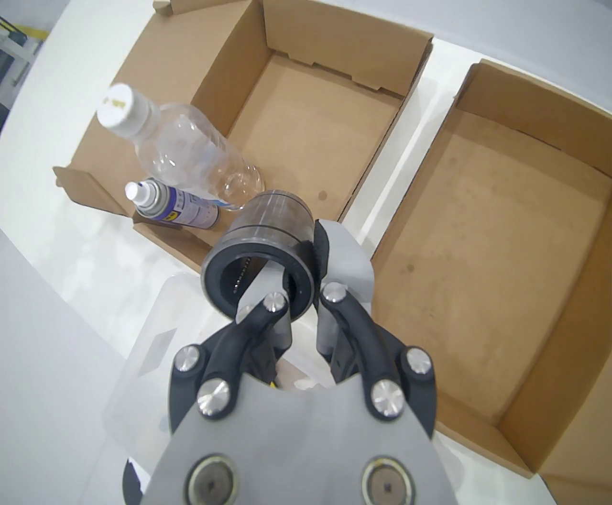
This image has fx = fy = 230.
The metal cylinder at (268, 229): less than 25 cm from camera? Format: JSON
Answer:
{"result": true}
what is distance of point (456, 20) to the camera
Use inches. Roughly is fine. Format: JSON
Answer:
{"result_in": 41}
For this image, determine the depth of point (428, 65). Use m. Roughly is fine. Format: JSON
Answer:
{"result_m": 0.27}
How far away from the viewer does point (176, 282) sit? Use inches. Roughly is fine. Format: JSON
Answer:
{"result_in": 8}
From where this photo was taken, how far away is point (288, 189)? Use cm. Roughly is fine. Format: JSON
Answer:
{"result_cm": 29}
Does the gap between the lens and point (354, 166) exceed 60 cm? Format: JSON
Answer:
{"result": false}
